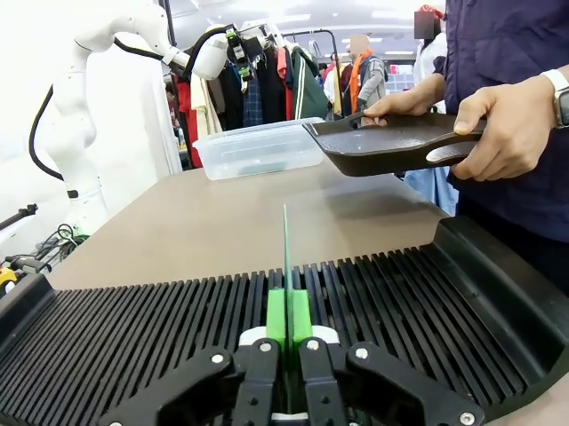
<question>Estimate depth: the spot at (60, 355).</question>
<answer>~19.2 centimeters.</answer>
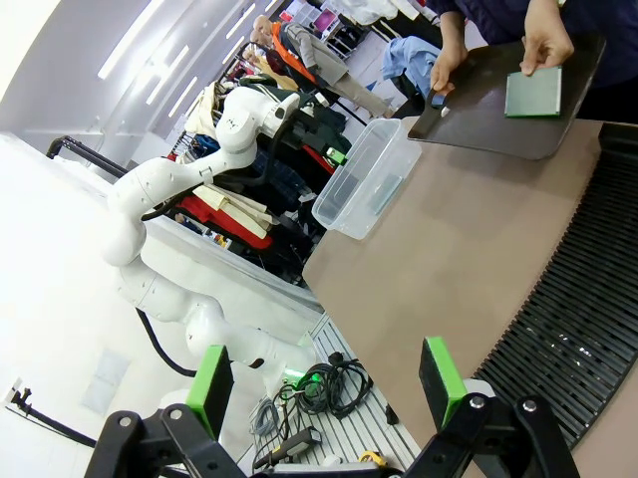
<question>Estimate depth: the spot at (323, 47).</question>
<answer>~301.4 centimeters.</answer>
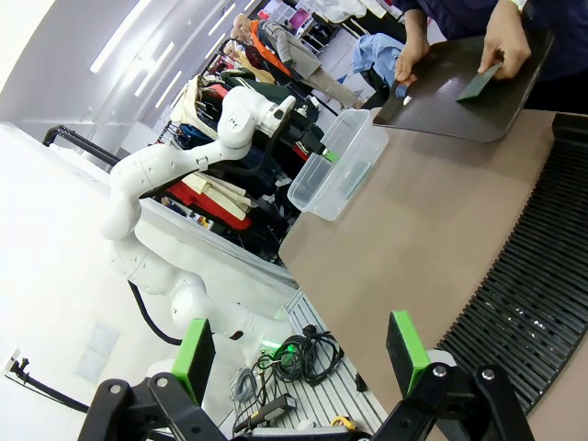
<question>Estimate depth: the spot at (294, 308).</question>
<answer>~111.4 centimeters.</answer>
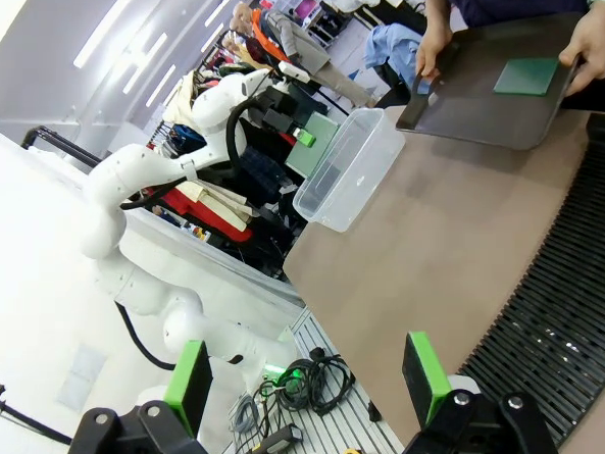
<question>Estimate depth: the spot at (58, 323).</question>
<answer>~177.4 centimeters.</answer>
